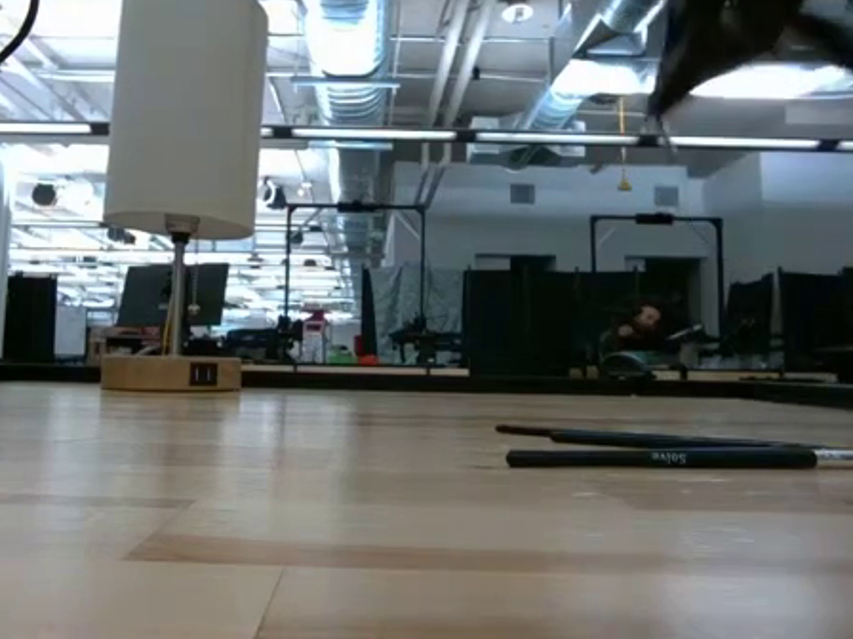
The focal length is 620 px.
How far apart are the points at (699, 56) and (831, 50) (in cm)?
7.2
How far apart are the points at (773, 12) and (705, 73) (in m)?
0.047
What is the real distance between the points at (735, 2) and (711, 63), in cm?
3.7
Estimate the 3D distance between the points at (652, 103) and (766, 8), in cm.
7.9
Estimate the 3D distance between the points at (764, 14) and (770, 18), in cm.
0.5
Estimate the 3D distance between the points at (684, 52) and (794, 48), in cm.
10.3
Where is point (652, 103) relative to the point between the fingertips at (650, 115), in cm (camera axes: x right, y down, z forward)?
-0.4, -0.5, -1.1
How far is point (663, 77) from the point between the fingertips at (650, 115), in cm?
2.9
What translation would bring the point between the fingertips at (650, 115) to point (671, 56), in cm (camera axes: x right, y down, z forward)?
0.1, -3.1, -2.7
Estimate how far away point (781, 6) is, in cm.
38.3
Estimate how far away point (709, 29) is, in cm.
37.4
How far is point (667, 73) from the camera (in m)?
0.407
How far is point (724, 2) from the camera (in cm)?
37.1
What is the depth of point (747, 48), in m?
0.379
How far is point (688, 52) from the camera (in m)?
0.388
